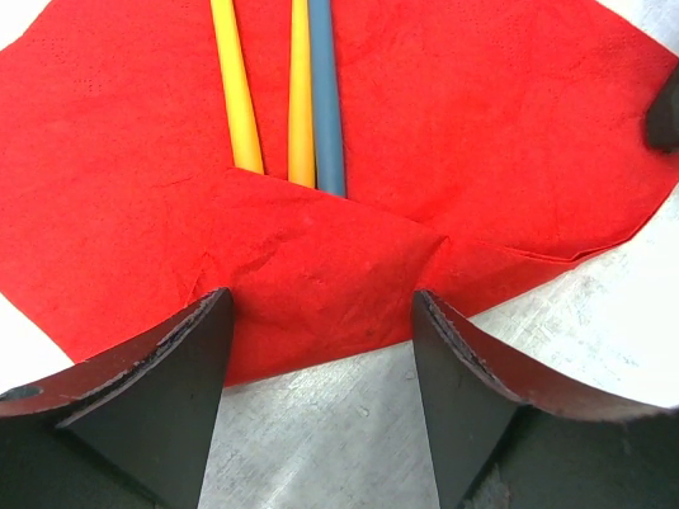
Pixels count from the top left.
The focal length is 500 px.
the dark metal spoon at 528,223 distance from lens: dark metal spoon not found
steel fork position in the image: not in frame
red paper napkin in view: yes
